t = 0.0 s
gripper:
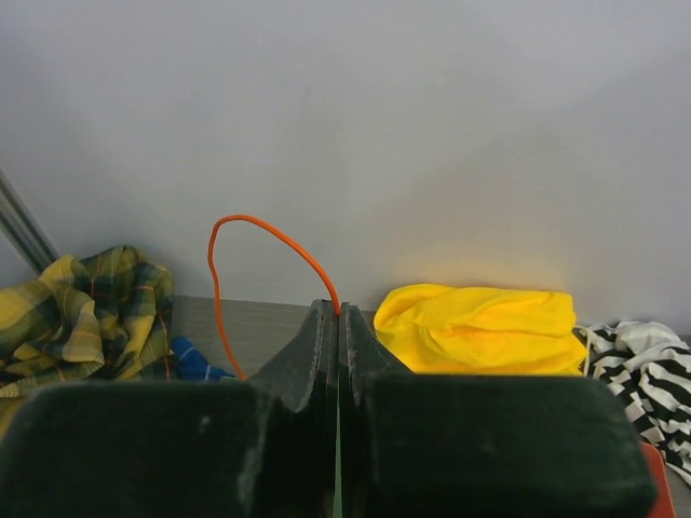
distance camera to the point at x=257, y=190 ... 52 cm
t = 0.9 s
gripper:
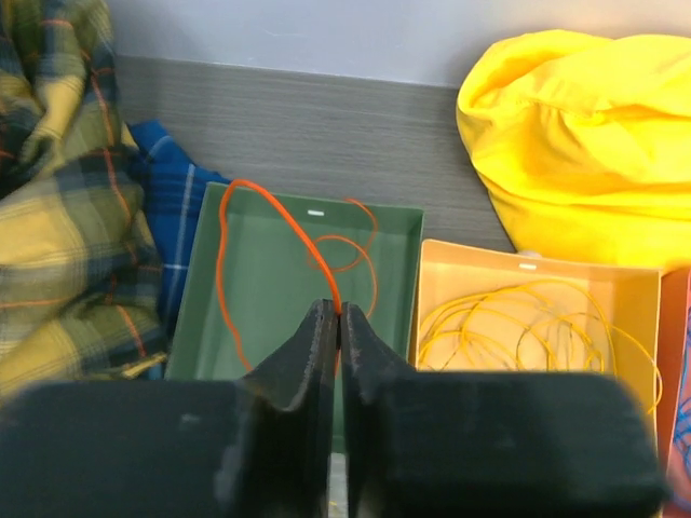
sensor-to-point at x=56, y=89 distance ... 31 cm
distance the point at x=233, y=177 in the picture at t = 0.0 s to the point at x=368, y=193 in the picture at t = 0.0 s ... 16 cm
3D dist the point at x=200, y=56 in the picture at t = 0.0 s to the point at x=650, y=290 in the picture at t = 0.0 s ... 69 cm
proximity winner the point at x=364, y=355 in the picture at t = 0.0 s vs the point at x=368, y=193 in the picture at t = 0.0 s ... the point at x=364, y=355 in the picture at t = 0.0 s
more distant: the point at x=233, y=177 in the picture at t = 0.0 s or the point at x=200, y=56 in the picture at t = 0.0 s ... the point at x=233, y=177 in the picture at t = 0.0 s
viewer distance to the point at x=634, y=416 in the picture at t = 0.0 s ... 60 cm
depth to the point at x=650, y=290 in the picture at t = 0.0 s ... 64 cm
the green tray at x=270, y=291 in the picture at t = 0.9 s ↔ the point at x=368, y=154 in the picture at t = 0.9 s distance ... 17 cm
